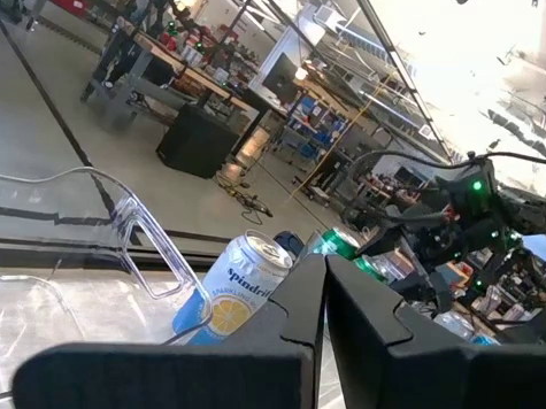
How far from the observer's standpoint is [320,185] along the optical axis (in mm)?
4806

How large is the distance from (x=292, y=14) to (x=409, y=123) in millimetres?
1895

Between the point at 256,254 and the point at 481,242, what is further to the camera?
the point at 481,242

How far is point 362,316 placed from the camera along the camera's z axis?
68mm

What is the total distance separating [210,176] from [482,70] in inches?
119.02

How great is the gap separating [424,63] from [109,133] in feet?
11.399

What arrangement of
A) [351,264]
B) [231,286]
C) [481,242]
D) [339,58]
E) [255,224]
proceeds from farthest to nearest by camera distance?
[339,58] > [255,224] > [481,242] > [231,286] > [351,264]

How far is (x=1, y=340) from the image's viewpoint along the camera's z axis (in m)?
0.262

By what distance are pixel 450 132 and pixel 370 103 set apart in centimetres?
102.5

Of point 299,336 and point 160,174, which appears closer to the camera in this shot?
point 299,336

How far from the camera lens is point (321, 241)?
602mm

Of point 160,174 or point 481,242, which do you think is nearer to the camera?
point 481,242

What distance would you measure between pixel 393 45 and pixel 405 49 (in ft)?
0.717

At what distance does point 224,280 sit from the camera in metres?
0.338

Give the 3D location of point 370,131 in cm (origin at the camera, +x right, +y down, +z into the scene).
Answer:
(123.7, -91.9, 463.8)

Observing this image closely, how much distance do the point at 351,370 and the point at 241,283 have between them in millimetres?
260

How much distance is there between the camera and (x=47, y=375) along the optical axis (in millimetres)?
36

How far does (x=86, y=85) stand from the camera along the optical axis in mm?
4049

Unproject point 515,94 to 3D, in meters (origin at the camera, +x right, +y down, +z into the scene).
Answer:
(2.517, -1.139, 3.693)

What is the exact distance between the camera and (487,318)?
1640 mm

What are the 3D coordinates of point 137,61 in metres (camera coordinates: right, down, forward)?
(-1.192, -1.263, 3.358)

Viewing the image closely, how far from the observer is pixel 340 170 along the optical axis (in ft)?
15.569

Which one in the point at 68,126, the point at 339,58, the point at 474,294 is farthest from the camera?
the point at 339,58
